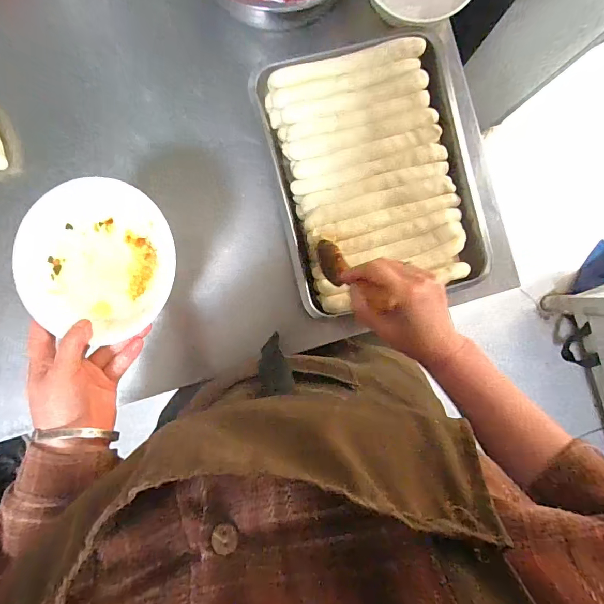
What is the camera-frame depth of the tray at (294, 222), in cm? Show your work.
Edge pixels: (285, 61), (345, 314)
True size across the view ≈ 34.1 cm
Size in the image = √((345 - 285)² + (314 - 61)²) = 260 px
Focal length ≈ 390 px
Depth = focal length · true size / size in the image = 390 · 34.1 / 260 = 51.1 cm
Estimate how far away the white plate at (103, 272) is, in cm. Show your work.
Edge pixels: (94, 176), (94, 349)
True size across the view ≈ 15.8 cm
Size in the image = 349 - 176 = 173 px
Depth = focal length · true size / size in the image = 390 · 15.8 / 173 = 35.6 cm
